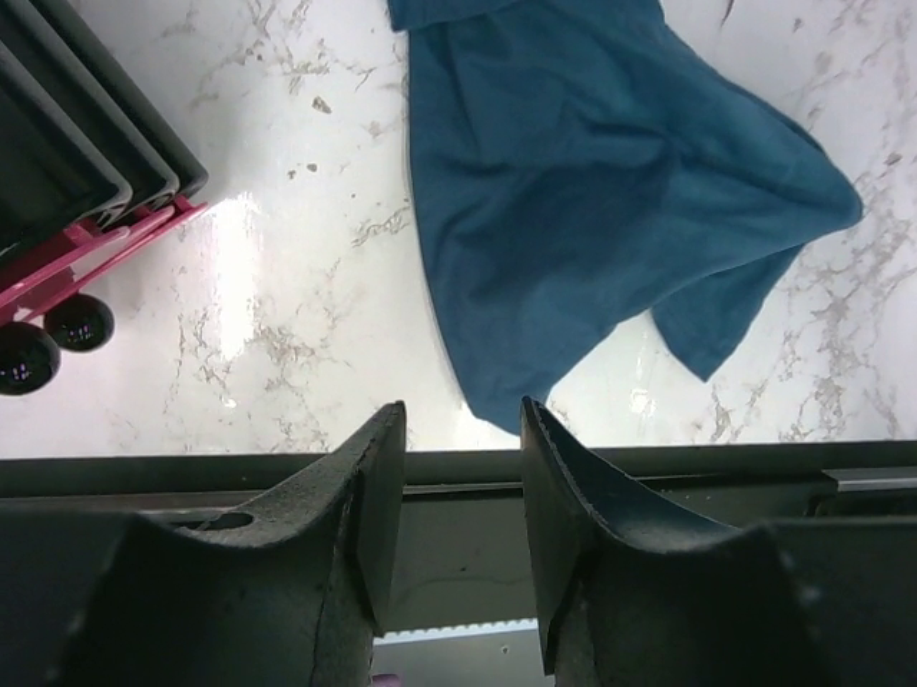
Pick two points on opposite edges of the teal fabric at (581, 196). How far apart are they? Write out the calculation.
Physical size ≈ 23.7 cm
Edge pixels: (419, 221), (828, 160)
Size in the image = √((828 - 419)² + (221 - 160)²) = 414 px
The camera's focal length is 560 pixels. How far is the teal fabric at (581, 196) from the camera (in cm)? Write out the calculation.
Distance = focal length × physical size / size in the image = 560 × 23.7 / 414 = 32.1 cm
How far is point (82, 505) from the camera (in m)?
0.351
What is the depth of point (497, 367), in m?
0.350
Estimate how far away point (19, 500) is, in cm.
34.3
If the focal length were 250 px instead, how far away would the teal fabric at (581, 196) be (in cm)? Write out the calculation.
Distance = focal length × physical size / size in the image = 250 × 23.7 / 414 = 14.3 cm
